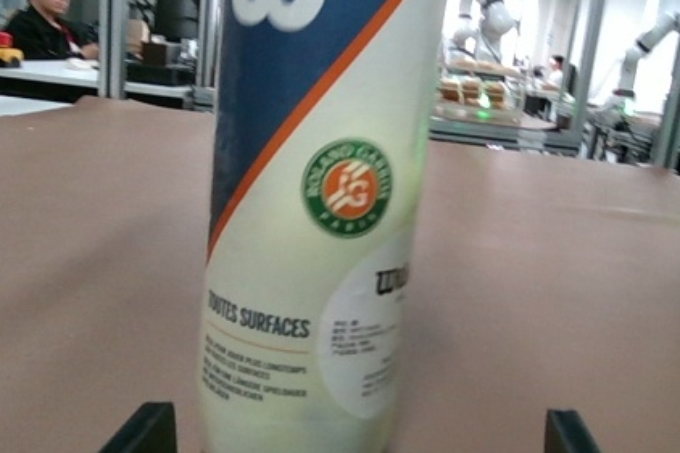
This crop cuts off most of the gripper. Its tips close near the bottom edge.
The can at pixel (318, 176) — how much sideways and how much up or down to line up?
Answer: left by 1.4 cm, then up by 6.9 cm
Measured only along the gripper's pointing direction, how far away from the fingertips is the can at pixel (318, 176)?
Answer: 2.6 cm
